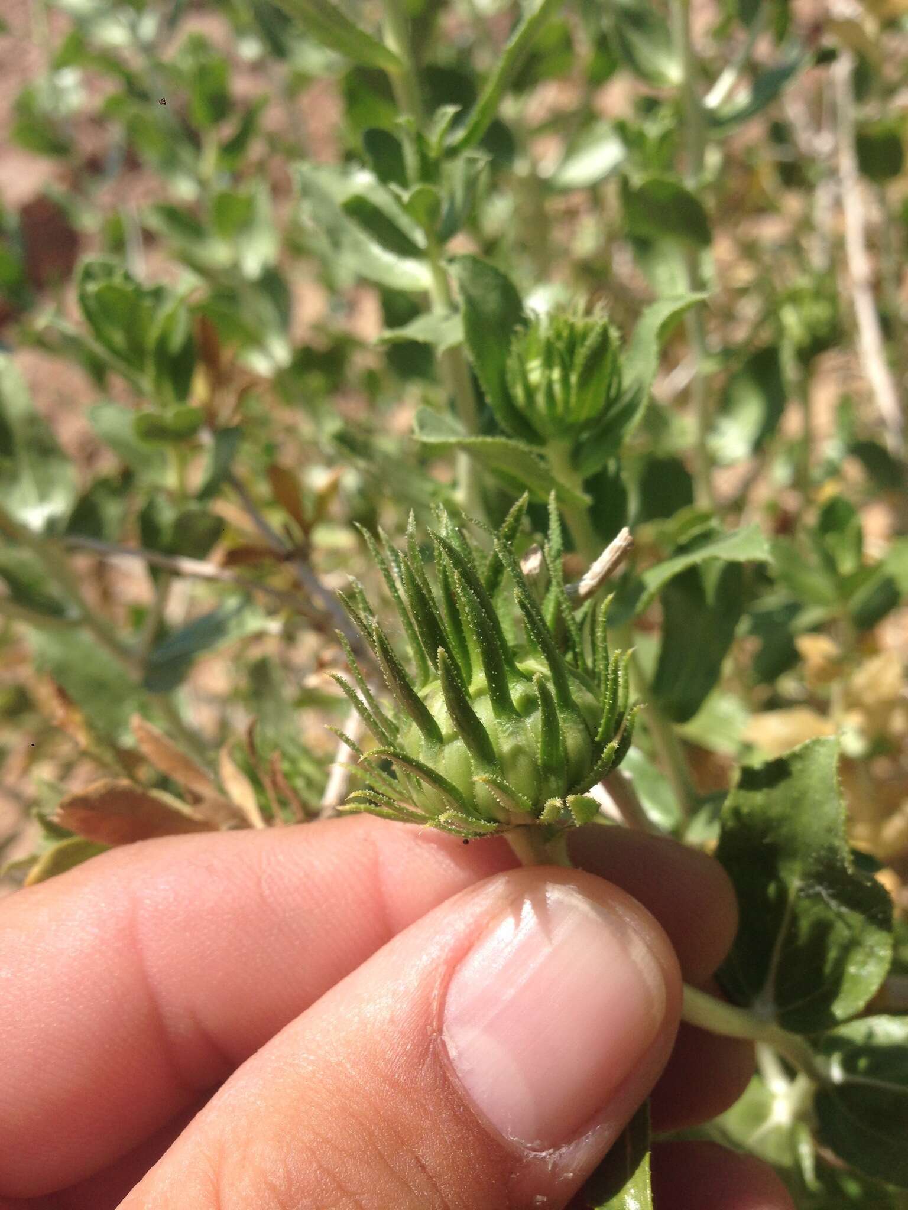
Is the green flower bud at pixel column 487, row 692 more than 9.4 millimetres in width?
yes
Can you tell me which is farther away, the green flower bud at pixel column 487, row 692 or the dried brown leaf at pixel column 125, row 813?
the dried brown leaf
